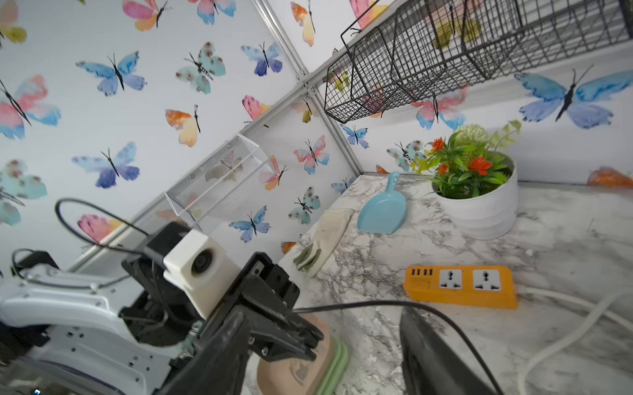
### Does the TCP fall short of the orange power strip at (469, 285) after 95 mm along its heading? True or false?
true

### Does the TCP fall short of the potted plant at (475, 187) after 150 mm along its heading? True or false?
true

### Horizontal alignment with the orange power strip at (469, 285) requires moving which way, left or right?
The side of the gripper that the orange power strip at (469, 285) is on is the right.

### How big is the sideways gap from the hand to the potted plant at (475, 187), and which way? Report lengths in mm. No need to be exact.
The lateral offset of the potted plant at (475, 187) from the gripper fingertips is 257 mm right.

